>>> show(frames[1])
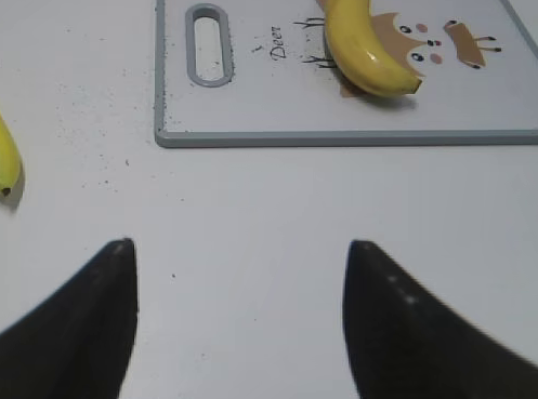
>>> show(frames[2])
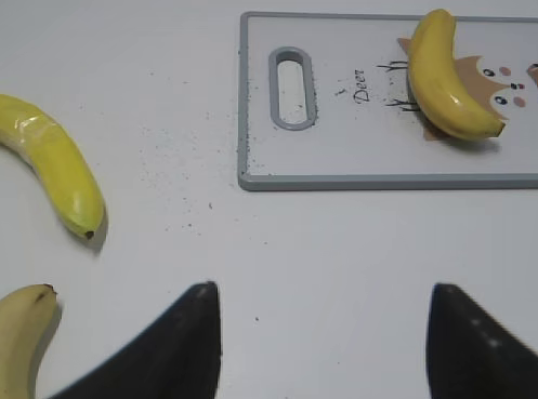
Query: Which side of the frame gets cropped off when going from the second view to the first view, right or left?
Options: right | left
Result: left
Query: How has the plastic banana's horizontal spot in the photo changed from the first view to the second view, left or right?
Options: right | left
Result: right
